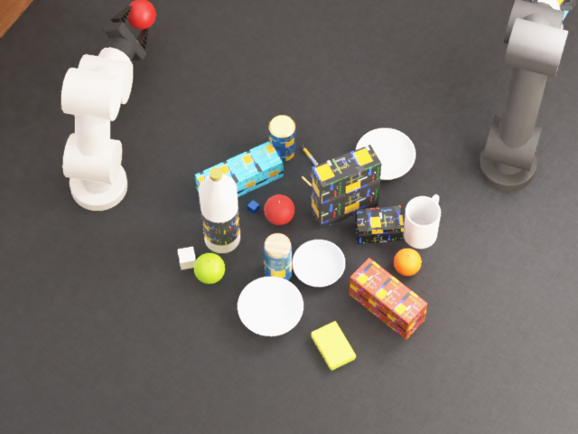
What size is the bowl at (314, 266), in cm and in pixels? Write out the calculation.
True size ≈ 12.0 cm
Endpoints: (301, 280), (335, 246)
Apparent size = sqrt((335 - 301)^2 + (280 - 246)^2) = 48 px
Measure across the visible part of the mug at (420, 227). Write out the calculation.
True size ≈ 12.8 cm
Endpoints: (418, 248), (424, 197)
Apparent size = sqrt((424 - 418)^2 + (248 - 197)^2) = 51 px
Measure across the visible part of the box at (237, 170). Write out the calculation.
True size ≈ 9.1 cm
Endpoints: (232, 158), (247, 191)
Apparent size = sqrt((247 - 232)^2 + (191 - 158)^2) = 36 px
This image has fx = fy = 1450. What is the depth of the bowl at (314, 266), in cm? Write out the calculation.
Depth = focal length * true size / apparent size = 1450 * 12.0 / 48 = 362.5 cm
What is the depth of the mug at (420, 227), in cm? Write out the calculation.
Depth = focal length * true size / apparent size = 1450 * 12.8 / 51 = 363.9 cm
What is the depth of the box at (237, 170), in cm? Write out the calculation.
Depth = focal length * true size / apparent size = 1450 * 9.1 / 36 = 366.5 cm
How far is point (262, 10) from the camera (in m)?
3.914
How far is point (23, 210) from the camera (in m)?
3.615
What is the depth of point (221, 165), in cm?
359.2
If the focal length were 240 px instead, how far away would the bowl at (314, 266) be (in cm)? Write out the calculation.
Depth = focal length * true size / apparent size = 240 * 12.0 / 48 = 60.0 cm
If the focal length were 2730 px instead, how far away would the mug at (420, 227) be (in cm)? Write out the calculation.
Depth = focal length * true size / apparent size = 2730 * 12.8 / 51 = 685.2 cm
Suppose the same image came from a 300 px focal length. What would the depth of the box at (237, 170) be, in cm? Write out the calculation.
Depth = focal length * true size / apparent size = 300 * 9.1 / 36 = 75.8 cm
